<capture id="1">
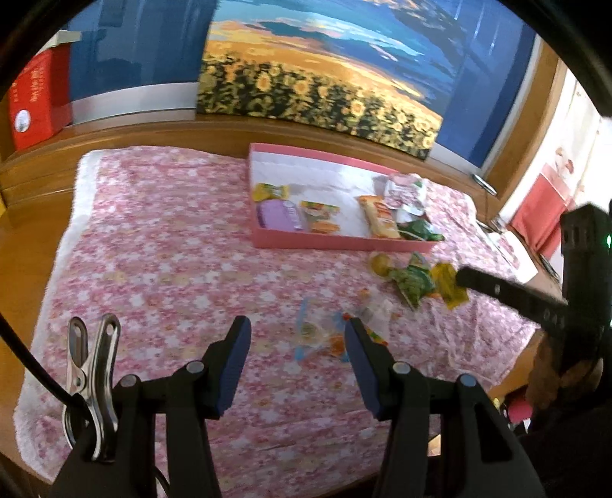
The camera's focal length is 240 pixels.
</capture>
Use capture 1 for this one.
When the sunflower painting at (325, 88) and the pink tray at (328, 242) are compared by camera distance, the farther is the sunflower painting.
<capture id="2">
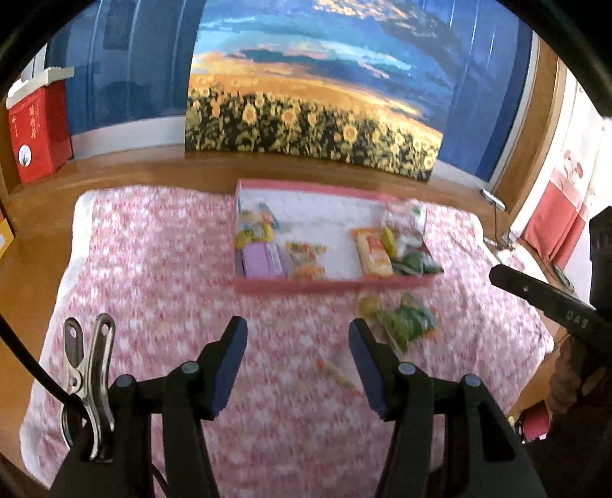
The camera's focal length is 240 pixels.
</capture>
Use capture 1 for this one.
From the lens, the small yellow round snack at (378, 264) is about 26.5 cm away.
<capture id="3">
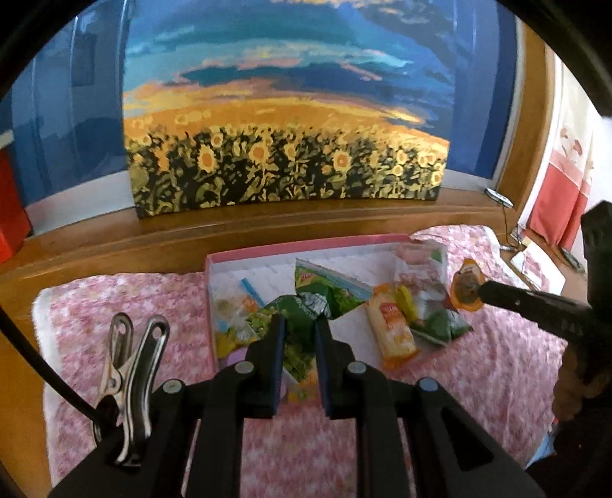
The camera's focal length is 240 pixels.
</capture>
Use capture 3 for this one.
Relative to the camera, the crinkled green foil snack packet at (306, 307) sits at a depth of 12.8 cm.
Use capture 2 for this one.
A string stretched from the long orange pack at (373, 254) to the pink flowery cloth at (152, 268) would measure 27.4 cm.
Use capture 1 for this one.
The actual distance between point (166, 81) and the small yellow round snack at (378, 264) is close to 48.3 cm.
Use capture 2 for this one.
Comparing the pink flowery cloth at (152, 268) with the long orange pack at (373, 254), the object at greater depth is the long orange pack.
